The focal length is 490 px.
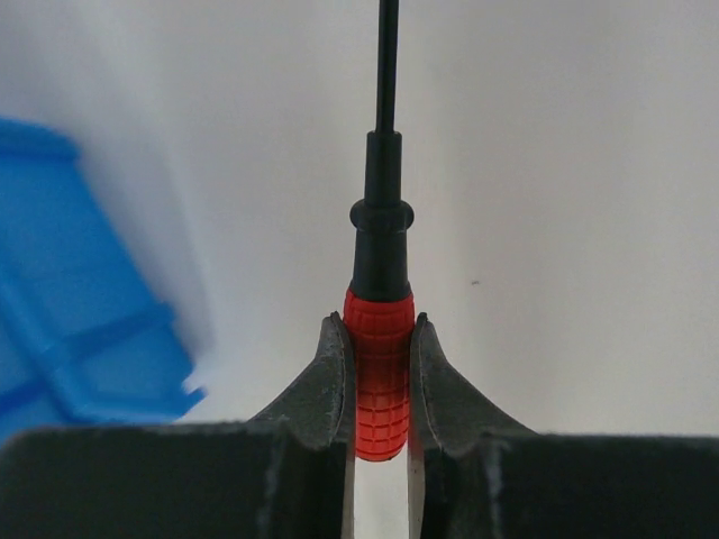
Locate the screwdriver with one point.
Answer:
(380, 370)

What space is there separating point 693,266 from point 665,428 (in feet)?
0.37

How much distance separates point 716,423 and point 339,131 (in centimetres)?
32.0

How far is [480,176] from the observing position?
0.31 meters

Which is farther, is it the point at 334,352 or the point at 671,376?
the point at 671,376

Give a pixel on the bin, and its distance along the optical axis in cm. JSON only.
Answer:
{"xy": [12, 302], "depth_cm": 25.2}

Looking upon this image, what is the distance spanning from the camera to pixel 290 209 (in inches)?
13.37

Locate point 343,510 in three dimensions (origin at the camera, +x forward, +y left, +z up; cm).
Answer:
(6.1, 0.2, -3.0)

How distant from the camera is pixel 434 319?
1.090 ft

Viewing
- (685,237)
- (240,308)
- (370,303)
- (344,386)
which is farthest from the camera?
(240,308)

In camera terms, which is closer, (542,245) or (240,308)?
(542,245)

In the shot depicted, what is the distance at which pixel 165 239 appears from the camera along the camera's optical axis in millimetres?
361

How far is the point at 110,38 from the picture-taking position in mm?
347

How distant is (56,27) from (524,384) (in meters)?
0.41

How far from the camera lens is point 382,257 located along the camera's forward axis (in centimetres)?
12.0

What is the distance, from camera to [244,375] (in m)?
0.36

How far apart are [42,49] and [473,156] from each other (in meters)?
0.32

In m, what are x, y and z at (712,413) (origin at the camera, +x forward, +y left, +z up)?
(0.307, -0.237, -0.097)

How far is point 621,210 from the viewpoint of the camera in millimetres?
299
